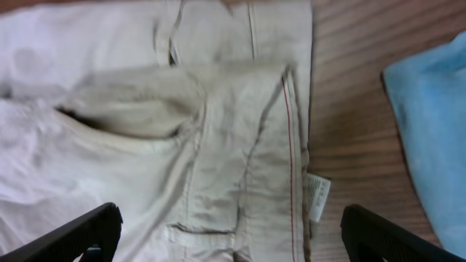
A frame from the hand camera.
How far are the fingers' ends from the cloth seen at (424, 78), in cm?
Approximately 15.0 cm.
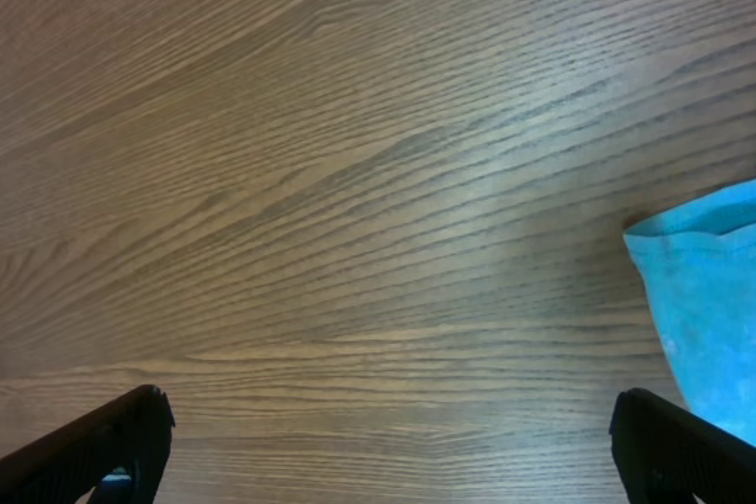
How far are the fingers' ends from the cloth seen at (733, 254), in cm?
Approximately 21.3 cm.
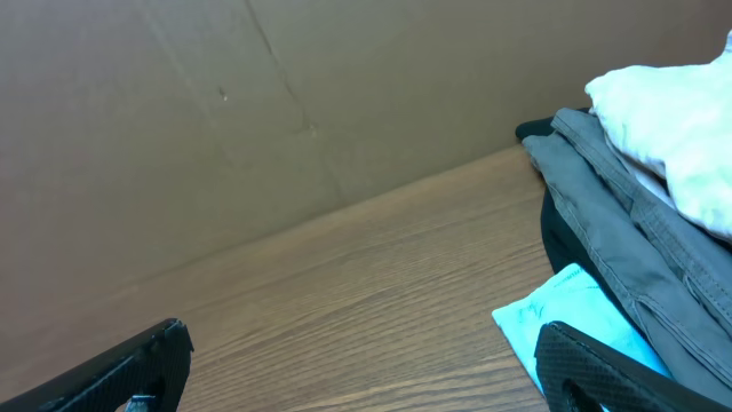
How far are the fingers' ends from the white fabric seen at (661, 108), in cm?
Approximately 41.3 cm.
